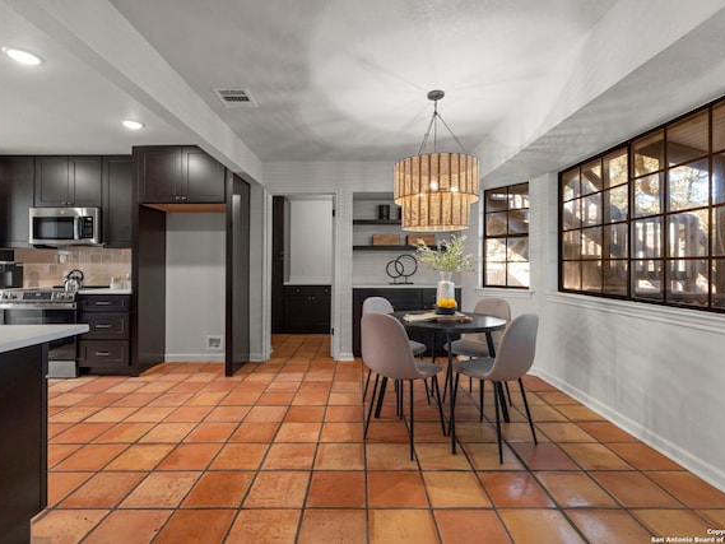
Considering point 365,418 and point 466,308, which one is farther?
point 466,308

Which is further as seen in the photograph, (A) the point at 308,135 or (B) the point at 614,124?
(A) the point at 308,135

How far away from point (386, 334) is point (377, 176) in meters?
2.83

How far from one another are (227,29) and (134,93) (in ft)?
2.16

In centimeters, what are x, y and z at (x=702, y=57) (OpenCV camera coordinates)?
(150, -95, 170)

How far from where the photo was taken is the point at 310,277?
6680 mm

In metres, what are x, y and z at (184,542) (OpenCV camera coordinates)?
(-0.75, 1.13, 1.55)

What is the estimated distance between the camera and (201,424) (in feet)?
8.84

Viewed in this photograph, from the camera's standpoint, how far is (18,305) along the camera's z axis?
365cm

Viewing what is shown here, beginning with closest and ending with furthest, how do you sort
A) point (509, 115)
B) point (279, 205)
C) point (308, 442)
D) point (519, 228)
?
point (308, 442) < point (509, 115) < point (519, 228) < point (279, 205)

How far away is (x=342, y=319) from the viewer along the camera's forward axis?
15.3 ft

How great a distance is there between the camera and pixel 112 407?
3.02 meters

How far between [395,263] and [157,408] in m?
3.39

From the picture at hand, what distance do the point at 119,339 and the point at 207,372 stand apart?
953mm

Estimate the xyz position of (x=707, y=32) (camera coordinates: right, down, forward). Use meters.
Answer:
(1.37, -0.95, 1.53)

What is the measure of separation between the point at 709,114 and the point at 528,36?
3.70 feet

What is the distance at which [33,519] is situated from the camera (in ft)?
5.53

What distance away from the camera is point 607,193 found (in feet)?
10.2

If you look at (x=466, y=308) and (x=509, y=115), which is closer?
(x=509, y=115)

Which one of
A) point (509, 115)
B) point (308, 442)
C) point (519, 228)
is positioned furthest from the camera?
point (519, 228)

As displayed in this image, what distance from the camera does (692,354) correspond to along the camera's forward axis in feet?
7.12

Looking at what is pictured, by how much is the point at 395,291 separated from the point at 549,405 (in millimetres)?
2157

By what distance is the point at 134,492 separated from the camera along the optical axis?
1.89 meters
